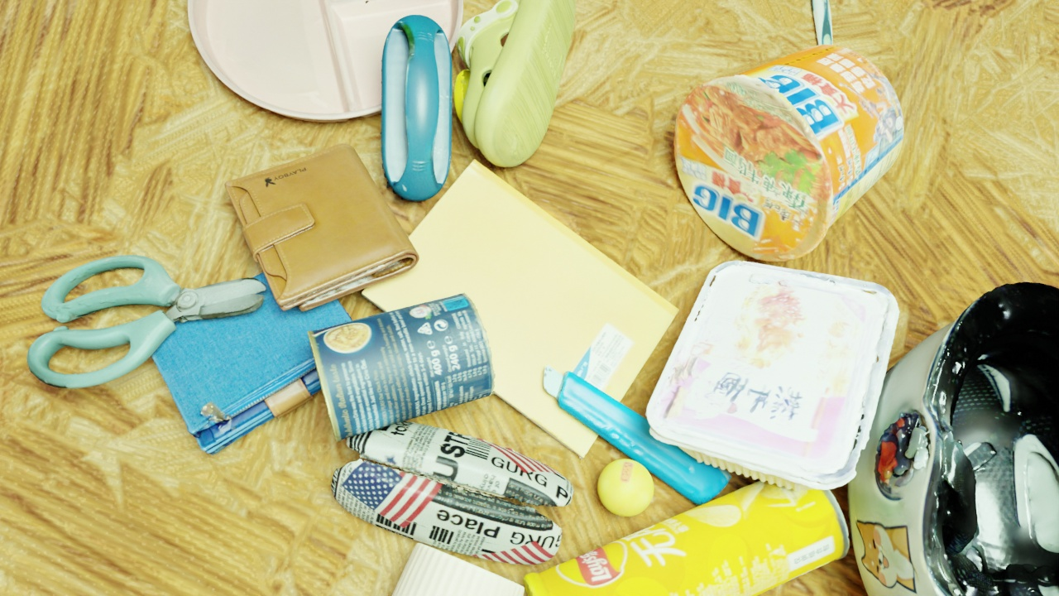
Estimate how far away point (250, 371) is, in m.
0.534
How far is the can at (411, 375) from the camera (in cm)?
51.2
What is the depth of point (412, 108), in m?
0.559
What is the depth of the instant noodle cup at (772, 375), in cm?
54.0
